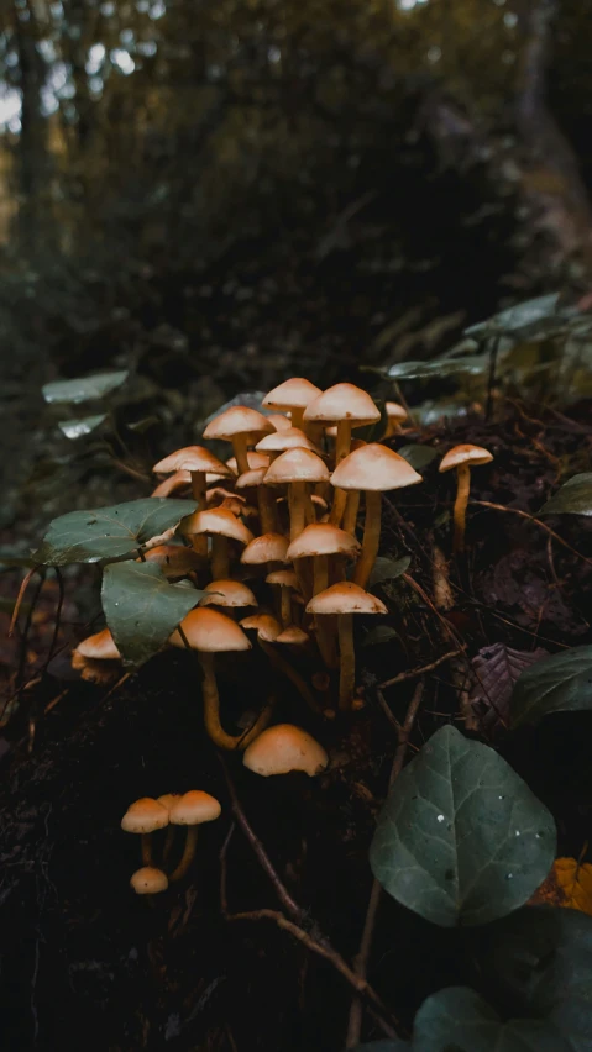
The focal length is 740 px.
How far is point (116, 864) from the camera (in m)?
0.306
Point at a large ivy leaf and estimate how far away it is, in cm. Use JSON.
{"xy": [461, 835], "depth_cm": 24.0}
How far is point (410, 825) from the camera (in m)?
0.245
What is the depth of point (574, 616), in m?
0.327
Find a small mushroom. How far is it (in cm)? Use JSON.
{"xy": [462, 483], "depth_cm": 34.8}
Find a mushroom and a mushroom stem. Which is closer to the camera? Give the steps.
Mushroom: at (373, 483), depth: about 26.8 cm
Mushroom stem: at (339, 457), depth: about 30.9 cm
Compare the depths: 26.8 < 30.9
Closer to the camera: mushroom
